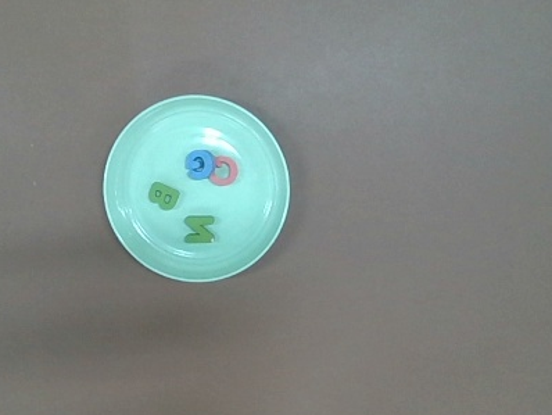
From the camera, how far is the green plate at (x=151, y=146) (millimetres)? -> About 582 mm.
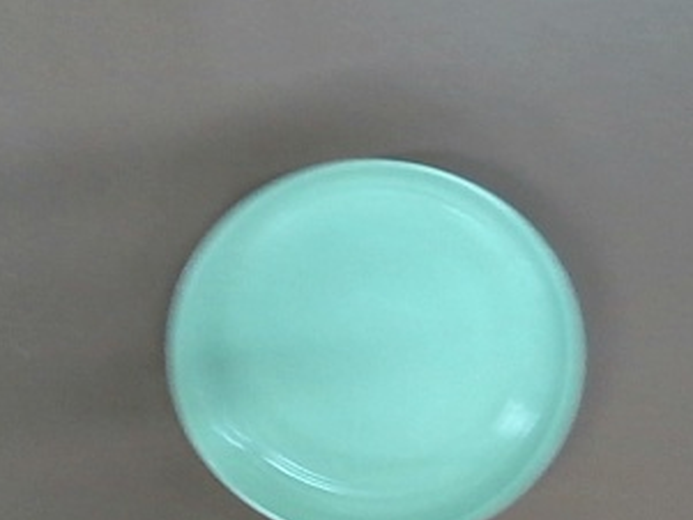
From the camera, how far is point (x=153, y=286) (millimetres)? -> About 452 mm.
